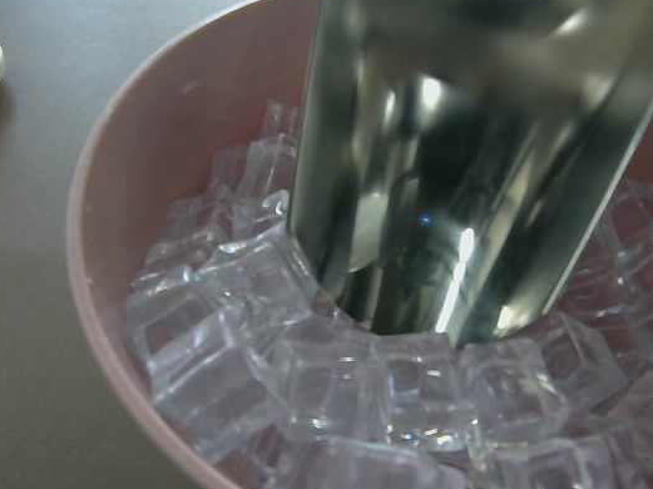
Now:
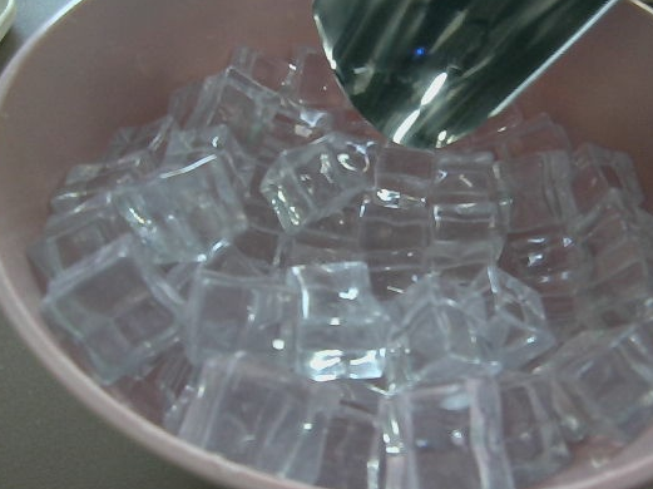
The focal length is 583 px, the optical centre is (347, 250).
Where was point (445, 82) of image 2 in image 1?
moved
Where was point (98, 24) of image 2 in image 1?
moved
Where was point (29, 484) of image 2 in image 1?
out of view
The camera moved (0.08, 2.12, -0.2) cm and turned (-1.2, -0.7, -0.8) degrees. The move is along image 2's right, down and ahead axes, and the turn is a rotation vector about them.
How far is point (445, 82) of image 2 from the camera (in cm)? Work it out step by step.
Same point in image 1: it moved, so can't triangulate
Depth by eye ≈ 18.5 cm
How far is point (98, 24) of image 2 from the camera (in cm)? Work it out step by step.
Same point in image 1: it moved, so can't triangulate
Depth by eye ≈ 19.2 cm
